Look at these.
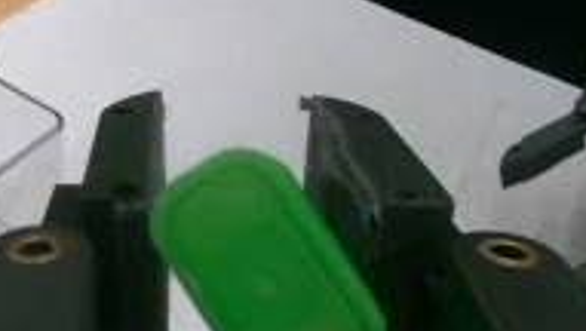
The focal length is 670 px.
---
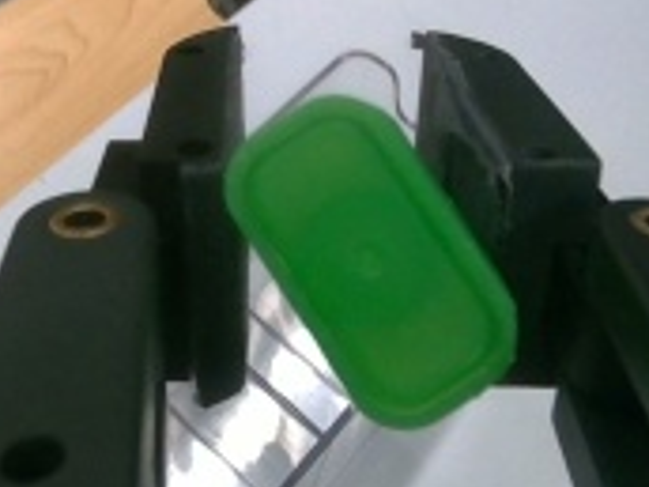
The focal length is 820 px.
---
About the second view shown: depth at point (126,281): 0.069 m
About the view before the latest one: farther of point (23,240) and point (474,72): point (474,72)
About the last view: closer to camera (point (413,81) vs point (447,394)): point (447,394)
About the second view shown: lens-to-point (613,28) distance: 0.369 m
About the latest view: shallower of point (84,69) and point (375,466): point (375,466)
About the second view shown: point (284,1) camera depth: 0.360 m
